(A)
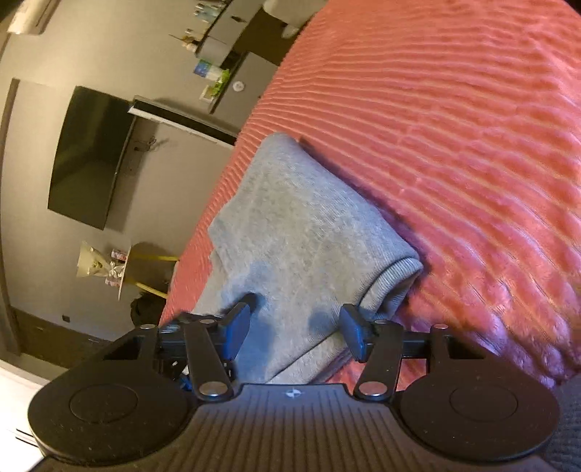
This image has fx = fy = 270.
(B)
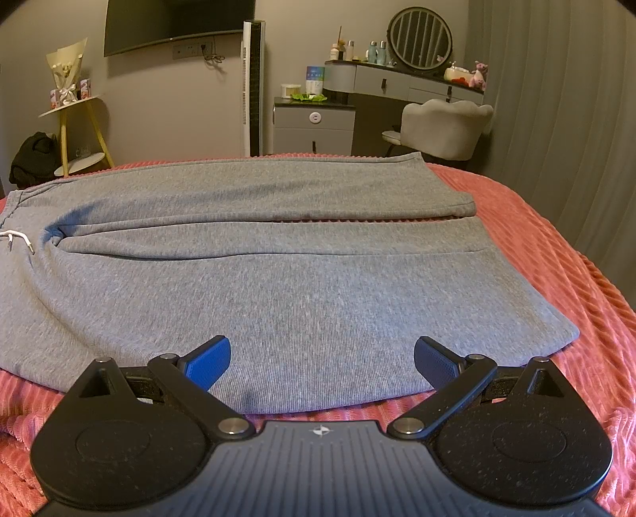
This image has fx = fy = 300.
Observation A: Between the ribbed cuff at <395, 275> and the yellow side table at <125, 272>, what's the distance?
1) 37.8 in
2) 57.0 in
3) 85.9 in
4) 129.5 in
3) 85.9 in
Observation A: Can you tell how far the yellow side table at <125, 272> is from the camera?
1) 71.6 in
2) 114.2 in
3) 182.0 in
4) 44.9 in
1) 71.6 in
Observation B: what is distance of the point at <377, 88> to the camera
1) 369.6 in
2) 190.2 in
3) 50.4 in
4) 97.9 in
3) 50.4 in
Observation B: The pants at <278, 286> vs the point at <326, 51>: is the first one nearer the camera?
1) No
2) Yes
2) Yes
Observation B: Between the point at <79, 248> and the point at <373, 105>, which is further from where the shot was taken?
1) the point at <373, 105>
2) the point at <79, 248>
1) the point at <373, 105>
